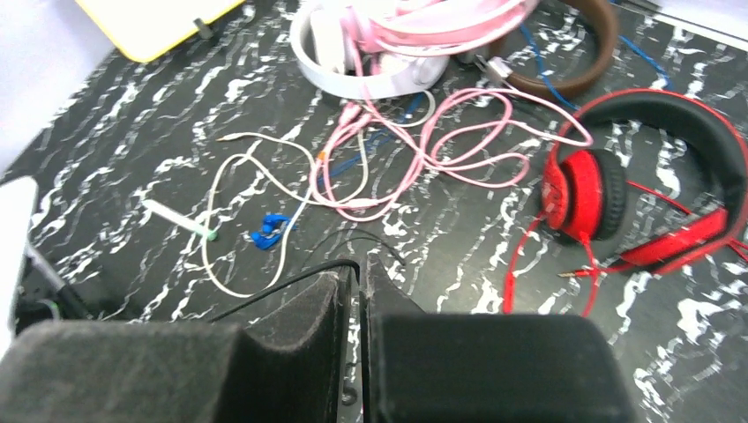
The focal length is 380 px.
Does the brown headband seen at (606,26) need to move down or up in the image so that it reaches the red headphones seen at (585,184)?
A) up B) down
B) down
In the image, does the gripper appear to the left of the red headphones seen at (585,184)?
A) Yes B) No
A) Yes
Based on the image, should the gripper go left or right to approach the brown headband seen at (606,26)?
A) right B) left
A) right
